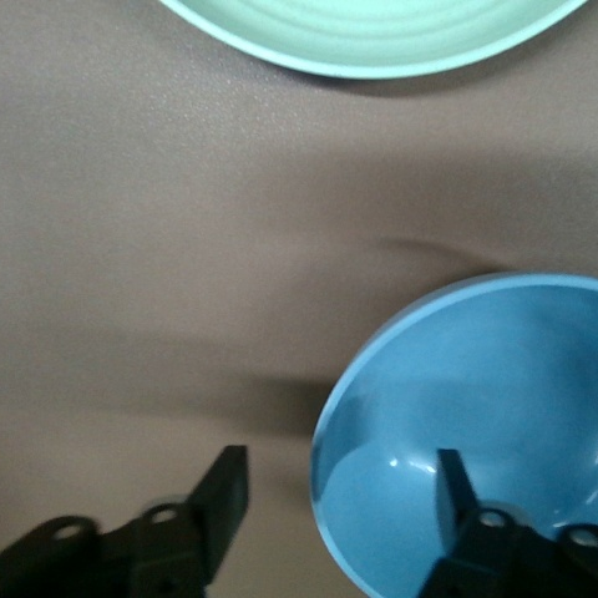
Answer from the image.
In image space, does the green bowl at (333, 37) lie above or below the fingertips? above
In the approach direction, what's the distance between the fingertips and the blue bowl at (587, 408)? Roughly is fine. 3 cm
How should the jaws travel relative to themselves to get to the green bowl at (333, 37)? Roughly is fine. left by 0 cm, up by 15 cm, back by 0 cm
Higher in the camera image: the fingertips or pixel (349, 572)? the fingertips
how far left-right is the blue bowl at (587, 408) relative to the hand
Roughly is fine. right by 10 cm
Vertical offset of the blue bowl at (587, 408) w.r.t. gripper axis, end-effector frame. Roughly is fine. up by 2 cm
